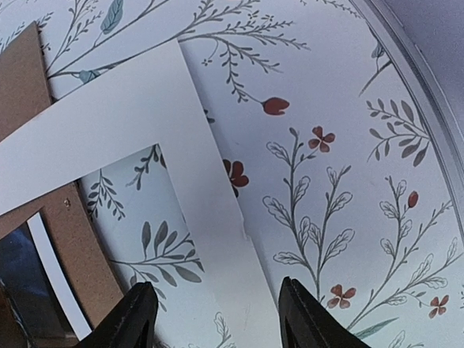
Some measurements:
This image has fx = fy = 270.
The brown board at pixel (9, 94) sits 190 mm from the gripper's fingertips.
To bring the tool in line with the white strip at pixel (57, 278), nudge it left.
Measured along the approach axis, the fingertips are short of the white strip at pixel (57, 278) by 26 mm.
